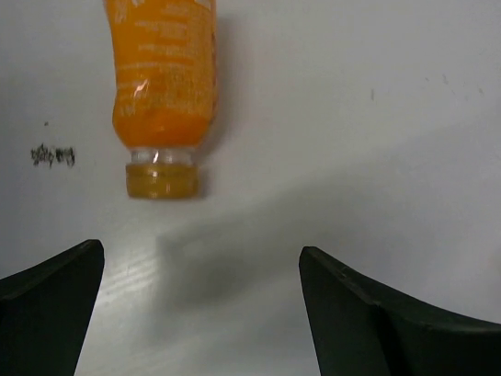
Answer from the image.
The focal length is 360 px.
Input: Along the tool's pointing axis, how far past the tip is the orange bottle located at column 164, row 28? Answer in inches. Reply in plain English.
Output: Only counting the approach direction, the orange bottle located at column 164, row 28 is forward of the fingertip plane by 3.8 in.
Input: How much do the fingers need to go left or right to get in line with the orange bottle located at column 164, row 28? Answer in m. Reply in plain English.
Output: The sideways correction needed to align the end effector with the orange bottle located at column 164, row 28 is 0.019 m to the left.
